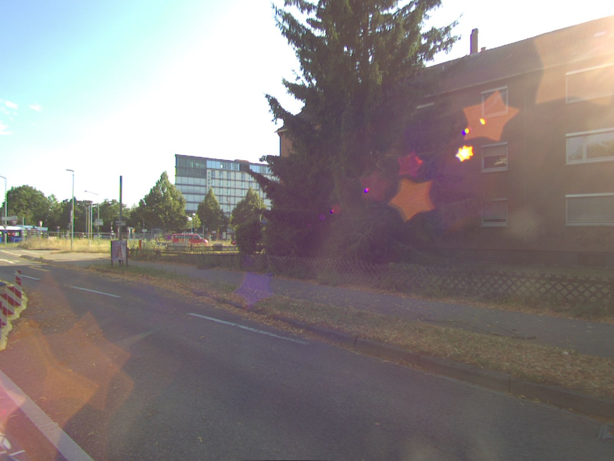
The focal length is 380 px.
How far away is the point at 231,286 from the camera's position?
1135cm

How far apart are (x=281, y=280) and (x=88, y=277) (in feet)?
26.2

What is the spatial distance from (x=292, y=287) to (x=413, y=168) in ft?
26.2

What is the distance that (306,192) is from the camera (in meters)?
16.0

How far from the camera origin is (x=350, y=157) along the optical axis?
14144 mm

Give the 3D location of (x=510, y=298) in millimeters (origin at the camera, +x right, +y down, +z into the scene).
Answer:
(4206, 1368, 8147)

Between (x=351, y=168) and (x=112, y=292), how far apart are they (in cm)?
898

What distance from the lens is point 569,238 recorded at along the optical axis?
1798cm

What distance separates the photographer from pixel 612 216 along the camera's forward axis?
1715cm

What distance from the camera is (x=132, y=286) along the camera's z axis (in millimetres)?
11818

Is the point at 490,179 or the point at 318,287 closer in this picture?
the point at 318,287

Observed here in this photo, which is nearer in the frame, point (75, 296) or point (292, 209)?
point (75, 296)

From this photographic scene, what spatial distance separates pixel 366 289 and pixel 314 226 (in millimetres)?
5133

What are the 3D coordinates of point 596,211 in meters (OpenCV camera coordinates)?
(12.73, -0.84, 17.49)

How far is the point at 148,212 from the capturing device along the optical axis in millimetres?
76291

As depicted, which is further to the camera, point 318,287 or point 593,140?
point 593,140

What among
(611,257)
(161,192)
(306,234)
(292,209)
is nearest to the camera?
(306,234)

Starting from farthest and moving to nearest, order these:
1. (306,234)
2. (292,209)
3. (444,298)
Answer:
(292,209)
(306,234)
(444,298)

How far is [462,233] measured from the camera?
1538 centimetres

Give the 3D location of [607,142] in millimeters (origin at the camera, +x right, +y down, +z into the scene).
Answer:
(15588, -4443, 20654)

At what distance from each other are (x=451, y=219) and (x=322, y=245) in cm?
467

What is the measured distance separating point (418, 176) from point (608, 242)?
9.81 meters

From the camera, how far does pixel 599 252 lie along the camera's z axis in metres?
17.3
